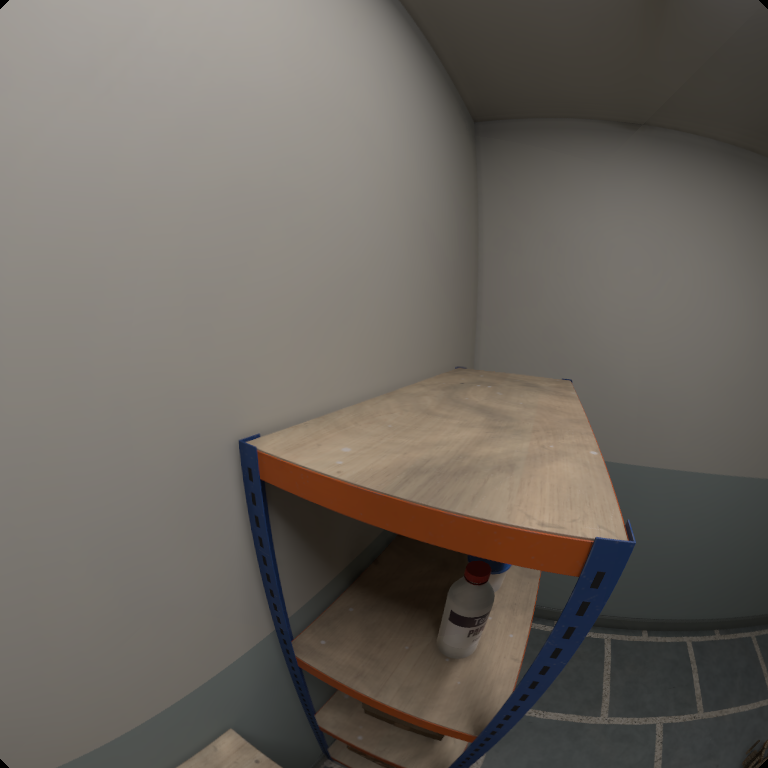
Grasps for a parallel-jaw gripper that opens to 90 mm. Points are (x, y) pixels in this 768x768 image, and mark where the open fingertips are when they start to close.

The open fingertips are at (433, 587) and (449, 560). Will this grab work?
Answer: No

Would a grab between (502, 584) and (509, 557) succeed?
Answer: No

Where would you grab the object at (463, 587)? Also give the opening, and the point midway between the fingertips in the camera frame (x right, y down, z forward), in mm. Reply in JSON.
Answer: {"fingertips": [[455, 576], [492, 575]], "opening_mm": 67, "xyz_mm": [158, 336, 483]}

